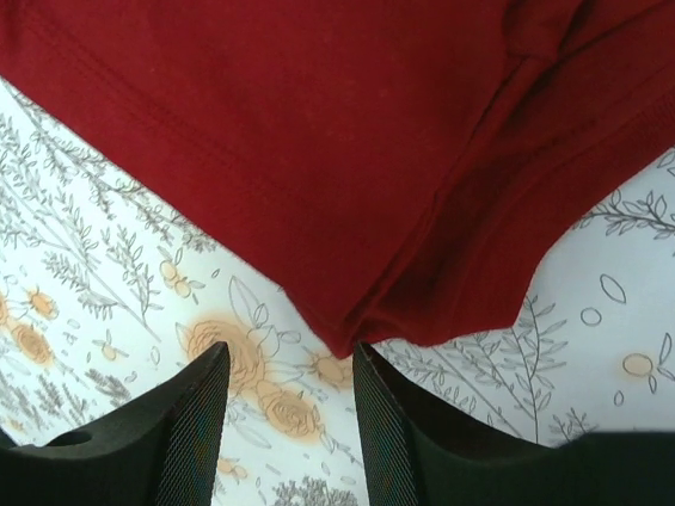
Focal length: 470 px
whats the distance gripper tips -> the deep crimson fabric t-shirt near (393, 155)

Roughly 6.7 cm.

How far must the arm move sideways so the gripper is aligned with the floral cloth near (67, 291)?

Left: 12.0 cm.

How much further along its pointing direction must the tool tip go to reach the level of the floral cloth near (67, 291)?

Roughly 7.9 cm.

